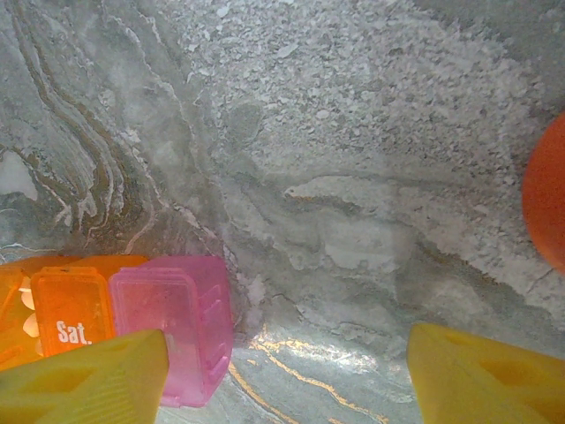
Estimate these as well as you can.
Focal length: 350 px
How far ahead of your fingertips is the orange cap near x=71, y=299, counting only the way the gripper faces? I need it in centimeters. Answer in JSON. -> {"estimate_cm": 1.1}
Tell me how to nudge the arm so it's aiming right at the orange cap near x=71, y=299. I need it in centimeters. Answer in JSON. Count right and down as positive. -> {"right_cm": -6.3, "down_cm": -0.6}
